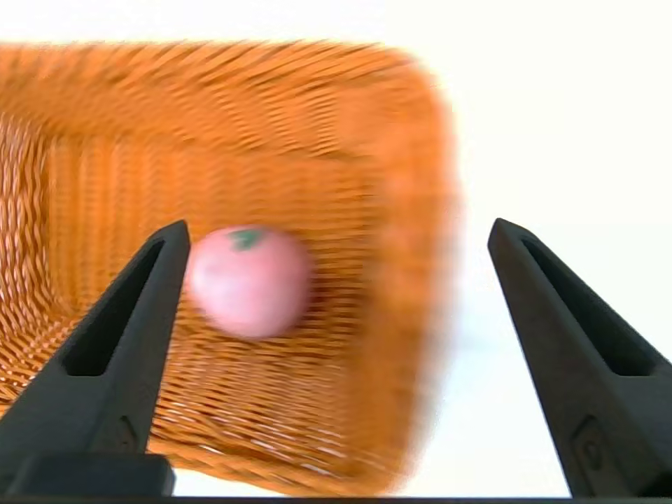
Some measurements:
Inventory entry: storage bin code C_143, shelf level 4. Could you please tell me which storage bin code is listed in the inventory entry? C_143
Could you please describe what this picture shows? Two dark gripper fingers frame a view of an orange woven basket on a white surface, with one round pink object with a green spot on top inside it.
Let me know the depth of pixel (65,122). 27.7 cm
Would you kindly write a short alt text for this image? A pink, round fruit-like object rests in an orange woven basket, seen between two dark gripper fingers.
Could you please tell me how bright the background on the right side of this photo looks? Very bright, almost washed out
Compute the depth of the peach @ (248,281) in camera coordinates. 23.0 cm
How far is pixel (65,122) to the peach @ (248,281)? 17.0 cm
